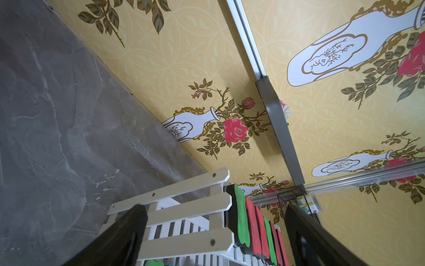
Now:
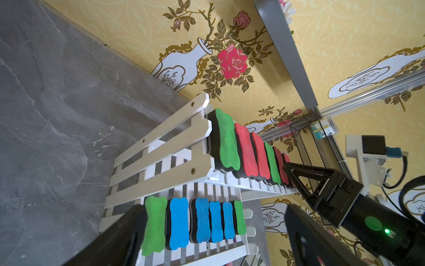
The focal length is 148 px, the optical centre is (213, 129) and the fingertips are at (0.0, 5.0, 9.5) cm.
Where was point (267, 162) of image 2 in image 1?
[267, 240]
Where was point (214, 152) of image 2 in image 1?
[232, 226]
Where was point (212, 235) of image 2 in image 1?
out of view
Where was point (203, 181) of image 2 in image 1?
[219, 254]
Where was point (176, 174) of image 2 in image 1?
[193, 242]
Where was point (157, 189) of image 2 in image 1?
[167, 255]
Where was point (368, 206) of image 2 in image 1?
out of view
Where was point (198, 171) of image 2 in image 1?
[218, 243]
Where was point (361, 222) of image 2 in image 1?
out of view
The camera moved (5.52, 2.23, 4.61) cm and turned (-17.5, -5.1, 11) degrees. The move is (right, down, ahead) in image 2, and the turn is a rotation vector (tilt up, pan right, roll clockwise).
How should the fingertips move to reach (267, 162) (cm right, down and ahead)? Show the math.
Same point in image 1: (267, 240)
Lens distortion: small
With the camera's turn undone = (267, 240) rotated by (17.5, 5.1, -11) degrees = (287, 173)
Shift in x = 287 - 267 = 20 px
Pixels from centre = 287 - 213 = 74 px
Depth = (focal length * move right - pixels from centre * move ahead) / shift = (148 * 5.52 - 74 * 4.61) / 20 = (816.96 - 341.14) / 20 = 475.82 / 20 = 23.8 cm
Right of the camera ≈ 8.7 cm
Down from the camera ≈ 5.1 cm
From the fingertips = (right, down, depth) - fingertips = (8.7, 5.1, 23.8) - (0.0, 5.0, 9.5) = (8.7, 0.1, 14.3) cm
Is that point where the fingertips would close? no
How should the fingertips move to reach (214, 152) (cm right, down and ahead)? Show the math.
Same point in image 1: (232, 226)
Lens distortion: small
With the camera's turn undone = (232, 226) rotated by (17.5, 5.1, -11) degrees = (254, 166)
Shift in x = 254 - 214 = 40 px
Pixels from centre = 254 - 213 = 41 px
Depth = (focal length * move right - pixels from centre * move ahead) / shift = (148 * 5.52 - 41 * 4.61) / 40 = (816.96 - 189.01) / 40 = 627.95 / 40 = 15.7 cm
Right of the camera = (x - centre x) * depth / focal length = (214 - 213) * 15.7 / 148 = 0.1 cm
Down from the camera = (y - centre y) * depth / focal length = (152 - 129) * 15.7 / 148 = 2.4 cm
From the fingertips = (right, down, depth) - fingertips = (0.1, 2.4, 15.7) - (0.0, 5.0, 9.5) = (0.1, -2.6, 6.2) cm
Is that point where the fingertips would close? no
